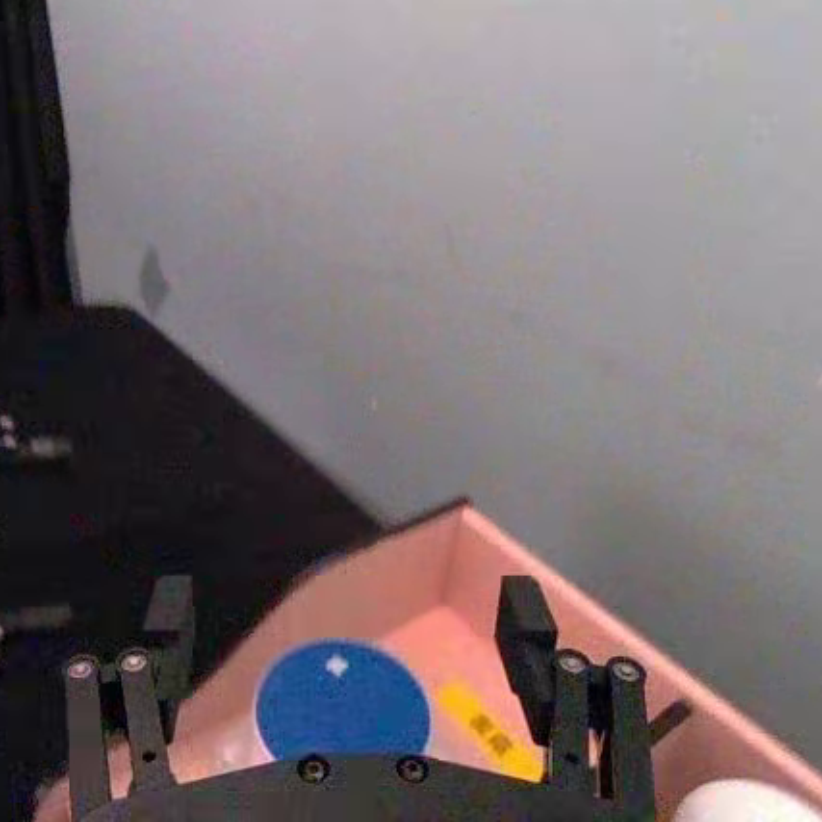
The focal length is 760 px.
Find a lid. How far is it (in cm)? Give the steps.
Pixel: (339, 709)
Opposite edges: (257, 702), (425, 694)
Apparent size = √((425 - 257)² + (702 - 694)²) = 168 px
True size ≈ 5.1 cm
Distance = focal length × true size / apparent size = 760 × 5.1 / 168 = 23.1 cm
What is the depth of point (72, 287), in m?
0.953
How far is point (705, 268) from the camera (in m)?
0.300
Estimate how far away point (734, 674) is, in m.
0.332
